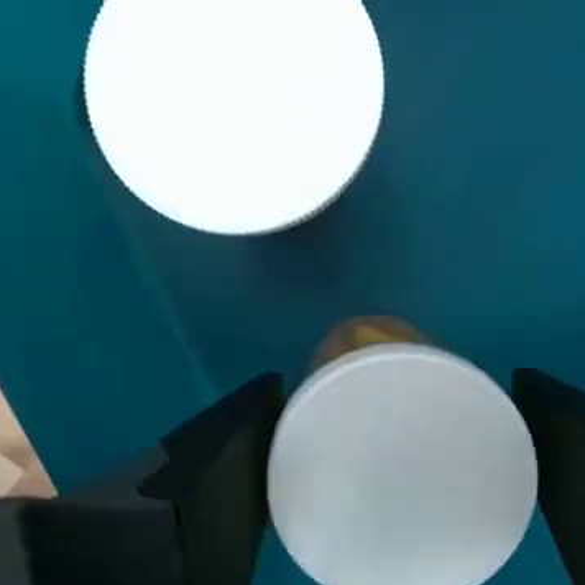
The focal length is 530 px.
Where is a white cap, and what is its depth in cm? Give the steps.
Position in the image: (403, 462)
Endpoints: (268, 467), (534, 467)
Apparent size = 534 - 268 = 266 px
Actual size ≈ 4.4 cm
Depth = focal length * actual size / apparent size = 530 * 4.4 / 266 = 8.8 cm
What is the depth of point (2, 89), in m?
0.107
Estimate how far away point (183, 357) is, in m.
0.154
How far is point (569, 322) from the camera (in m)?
0.160
